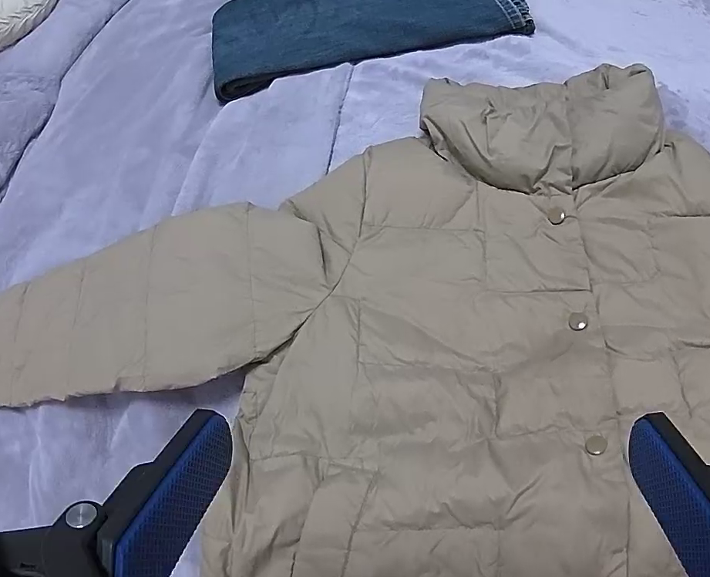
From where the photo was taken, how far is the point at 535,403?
12.11 inches

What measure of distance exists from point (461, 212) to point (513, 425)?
0.192 meters

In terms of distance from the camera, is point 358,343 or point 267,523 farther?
point 358,343

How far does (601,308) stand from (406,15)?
17.97 inches

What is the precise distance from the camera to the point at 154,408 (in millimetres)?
389

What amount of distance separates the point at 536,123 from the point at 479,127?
0.053 meters

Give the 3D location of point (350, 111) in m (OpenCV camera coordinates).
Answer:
(-0.009, -0.202, 0.523)

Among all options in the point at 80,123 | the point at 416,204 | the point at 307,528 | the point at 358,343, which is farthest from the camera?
the point at 80,123

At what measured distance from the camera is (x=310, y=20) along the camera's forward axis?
1.917 feet

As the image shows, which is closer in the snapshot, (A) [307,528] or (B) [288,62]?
(A) [307,528]

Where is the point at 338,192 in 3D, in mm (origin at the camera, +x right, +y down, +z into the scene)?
(-17, -88, 433)

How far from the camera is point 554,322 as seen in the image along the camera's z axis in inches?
13.35

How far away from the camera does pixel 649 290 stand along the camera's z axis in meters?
0.336

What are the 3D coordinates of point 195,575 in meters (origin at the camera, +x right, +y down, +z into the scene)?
(-0.136, 0.227, 0.320)

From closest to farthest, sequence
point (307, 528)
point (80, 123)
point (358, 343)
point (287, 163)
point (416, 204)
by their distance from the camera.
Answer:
point (307, 528) < point (358, 343) < point (416, 204) < point (287, 163) < point (80, 123)

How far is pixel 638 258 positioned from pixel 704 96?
0.276 metres

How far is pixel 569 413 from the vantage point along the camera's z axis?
0.298 m

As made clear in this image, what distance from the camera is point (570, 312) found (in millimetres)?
341

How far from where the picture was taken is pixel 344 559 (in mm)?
287

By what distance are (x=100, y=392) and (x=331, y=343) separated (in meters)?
0.214

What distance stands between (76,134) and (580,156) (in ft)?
2.143

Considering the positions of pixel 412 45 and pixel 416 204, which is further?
pixel 412 45

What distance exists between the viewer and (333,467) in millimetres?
325
